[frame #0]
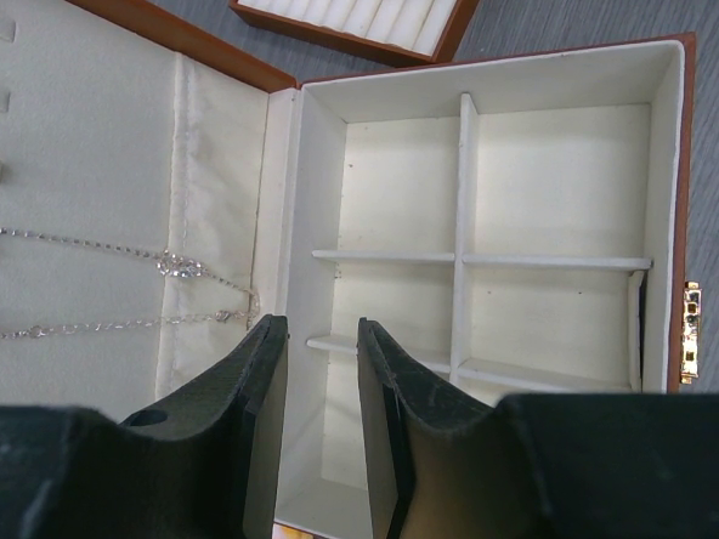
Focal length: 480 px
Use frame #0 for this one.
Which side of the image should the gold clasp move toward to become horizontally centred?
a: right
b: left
b
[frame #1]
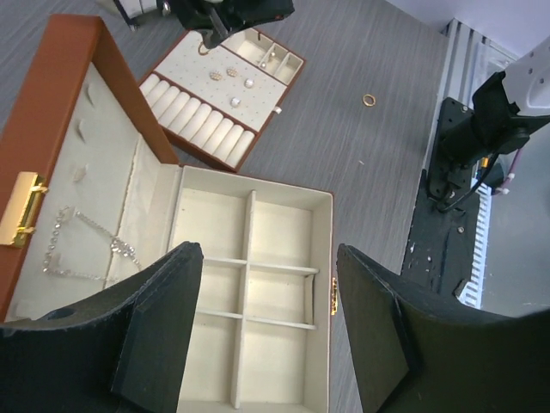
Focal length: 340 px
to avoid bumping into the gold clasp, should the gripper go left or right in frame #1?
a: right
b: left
a
